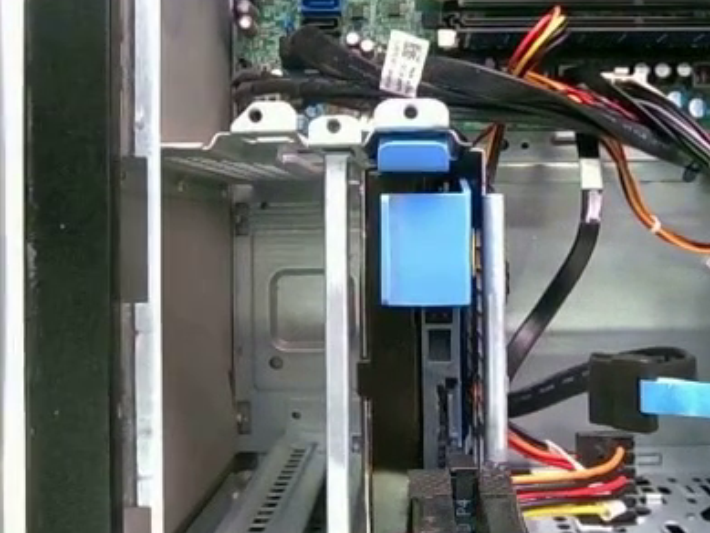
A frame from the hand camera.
the disk at (426, 247) camera range = 16.7 cm
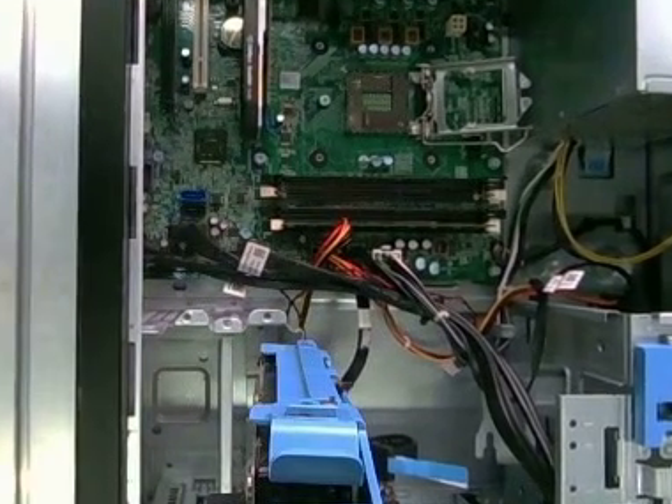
the cage at (188, 416) camera range = 45.7 cm
